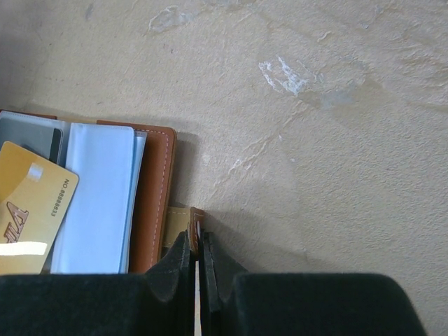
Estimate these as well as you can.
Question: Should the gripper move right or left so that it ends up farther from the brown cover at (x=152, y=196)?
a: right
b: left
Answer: a

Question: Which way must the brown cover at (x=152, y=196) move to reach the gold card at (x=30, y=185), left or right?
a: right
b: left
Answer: b

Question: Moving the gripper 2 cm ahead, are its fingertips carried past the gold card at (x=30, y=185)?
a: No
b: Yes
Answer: a

